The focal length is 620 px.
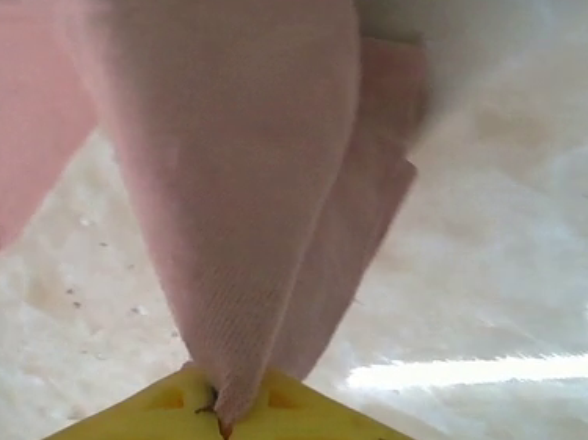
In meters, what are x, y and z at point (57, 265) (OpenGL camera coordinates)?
(-0.135, -0.026, -0.342)

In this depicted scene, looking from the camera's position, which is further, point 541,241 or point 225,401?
point 541,241

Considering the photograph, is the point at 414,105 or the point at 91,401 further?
the point at 91,401

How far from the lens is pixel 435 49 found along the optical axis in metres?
0.191

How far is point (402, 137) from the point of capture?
0.666 ft

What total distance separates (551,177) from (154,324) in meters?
0.199

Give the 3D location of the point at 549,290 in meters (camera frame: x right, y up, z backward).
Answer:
(0.077, -0.021, -0.198)

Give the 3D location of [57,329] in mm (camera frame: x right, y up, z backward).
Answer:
(-142, -66, -362)

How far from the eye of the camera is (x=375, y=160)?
0.200 meters

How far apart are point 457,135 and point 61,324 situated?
10.31 inches

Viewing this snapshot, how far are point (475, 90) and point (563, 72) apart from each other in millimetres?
24

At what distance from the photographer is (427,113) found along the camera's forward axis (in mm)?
199

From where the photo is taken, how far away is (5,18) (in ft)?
0.975

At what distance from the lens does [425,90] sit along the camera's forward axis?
197 mm

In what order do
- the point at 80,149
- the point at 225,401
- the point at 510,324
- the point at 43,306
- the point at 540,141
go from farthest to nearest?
the point at 43,306, the point at 80,149, the point at 510,324, the point at 540,141, the point at 225,401

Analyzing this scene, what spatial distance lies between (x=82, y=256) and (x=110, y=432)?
0.269 meters

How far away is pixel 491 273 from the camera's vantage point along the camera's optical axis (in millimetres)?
206

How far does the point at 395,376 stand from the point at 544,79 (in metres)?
0.119

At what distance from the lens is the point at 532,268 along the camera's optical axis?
0.198 meters

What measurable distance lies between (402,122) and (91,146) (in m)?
0.163

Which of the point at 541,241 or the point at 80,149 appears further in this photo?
the point at 80,149

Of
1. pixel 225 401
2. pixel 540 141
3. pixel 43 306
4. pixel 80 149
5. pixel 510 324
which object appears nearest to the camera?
pixel 225 401

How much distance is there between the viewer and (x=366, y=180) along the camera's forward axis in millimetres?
198
